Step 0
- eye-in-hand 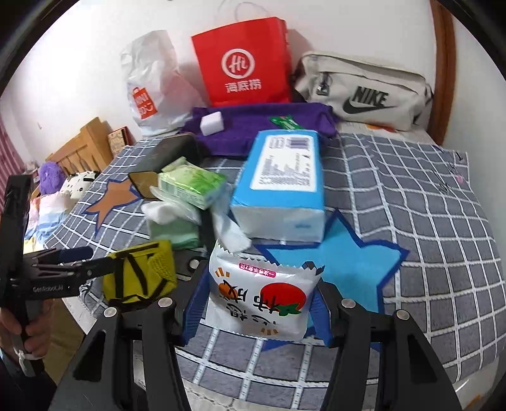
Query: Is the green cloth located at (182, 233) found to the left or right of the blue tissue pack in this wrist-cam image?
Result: left
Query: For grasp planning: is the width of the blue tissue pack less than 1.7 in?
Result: no
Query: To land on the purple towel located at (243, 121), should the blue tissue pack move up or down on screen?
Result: up
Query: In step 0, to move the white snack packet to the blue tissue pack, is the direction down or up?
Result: up
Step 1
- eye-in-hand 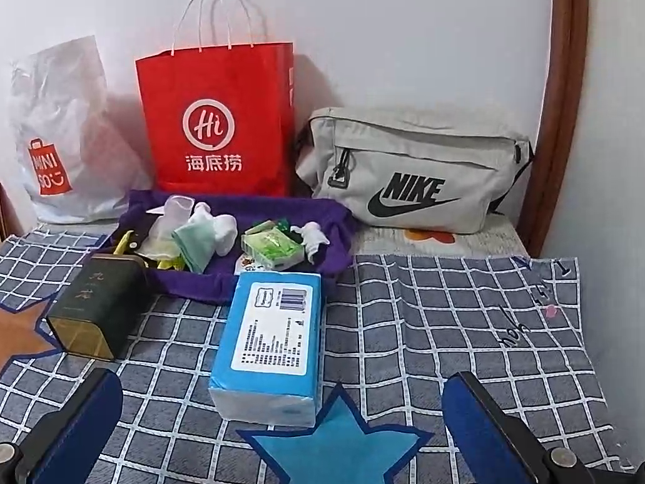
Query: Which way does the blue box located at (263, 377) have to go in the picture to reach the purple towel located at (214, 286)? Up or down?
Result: up
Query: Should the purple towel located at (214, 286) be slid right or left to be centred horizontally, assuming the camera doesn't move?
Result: right
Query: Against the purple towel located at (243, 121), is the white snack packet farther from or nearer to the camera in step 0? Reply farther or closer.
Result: closer
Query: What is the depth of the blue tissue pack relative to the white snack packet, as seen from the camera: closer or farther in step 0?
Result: farther
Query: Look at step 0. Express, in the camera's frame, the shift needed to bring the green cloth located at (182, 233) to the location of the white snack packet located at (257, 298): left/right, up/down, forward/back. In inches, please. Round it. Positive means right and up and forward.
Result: (+3, -1, -5)
